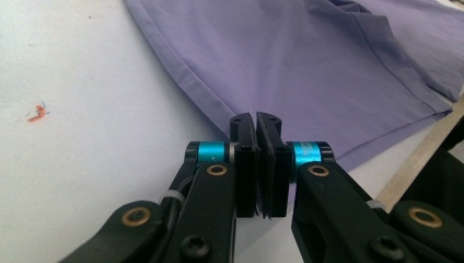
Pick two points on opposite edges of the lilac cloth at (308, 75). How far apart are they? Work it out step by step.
Actual span ≈ 26.5 cm
Edges: (139, 25), (442, 116)
Apparent span = √((442 − 139)² + (116 − 25)²) = 316 px
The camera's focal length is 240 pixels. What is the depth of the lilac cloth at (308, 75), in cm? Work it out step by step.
Distance from the camera = focal length × actual span / apparent span = 240 × 26.5 / 316 = 20.1 cm
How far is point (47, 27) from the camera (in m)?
0.17
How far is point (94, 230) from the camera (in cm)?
10.5
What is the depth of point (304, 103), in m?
0.18
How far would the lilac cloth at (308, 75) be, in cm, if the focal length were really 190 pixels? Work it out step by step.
Distance from the camera = focal length × actual span / apparent span = 190 × 26.5 / 316 = 15.9 cm
